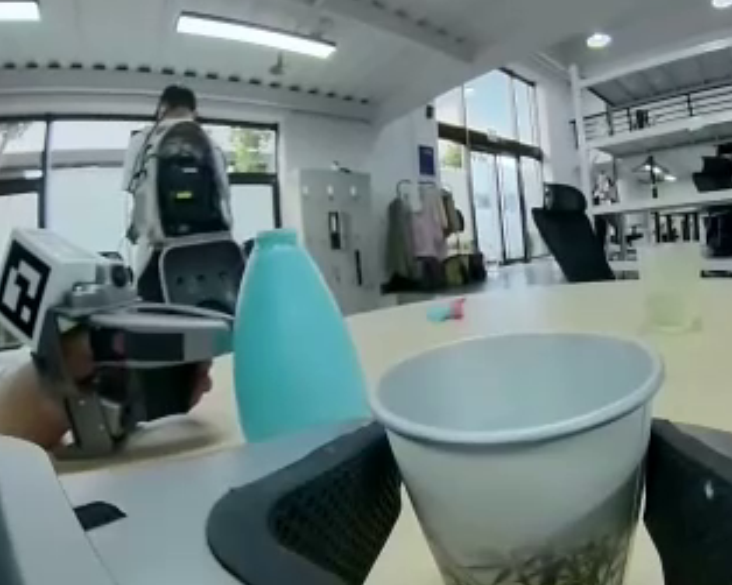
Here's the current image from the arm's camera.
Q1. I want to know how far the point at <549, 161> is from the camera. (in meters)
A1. 4.870 meters.

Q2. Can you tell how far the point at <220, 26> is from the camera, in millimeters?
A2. 2203 millimeters.

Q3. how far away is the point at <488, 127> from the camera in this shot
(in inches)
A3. 196.4 inches.

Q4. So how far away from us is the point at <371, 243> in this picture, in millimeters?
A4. 4356 millimeters.

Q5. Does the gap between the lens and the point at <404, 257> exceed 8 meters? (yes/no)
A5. No.

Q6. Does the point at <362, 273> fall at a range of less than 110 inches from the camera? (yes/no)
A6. No.

